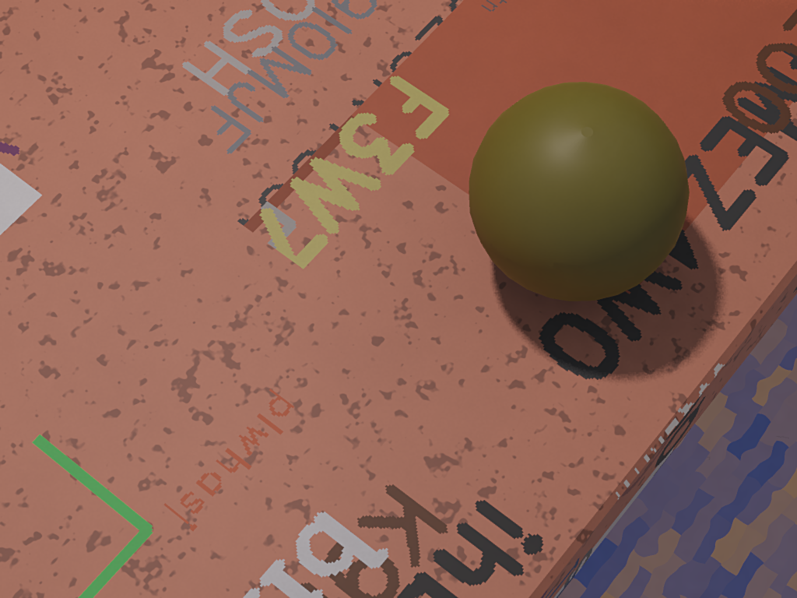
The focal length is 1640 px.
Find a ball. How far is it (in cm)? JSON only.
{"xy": [578, 191], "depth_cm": 39.7}
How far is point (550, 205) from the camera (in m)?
0.398
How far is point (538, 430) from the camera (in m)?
0.425
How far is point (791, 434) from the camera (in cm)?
117.8
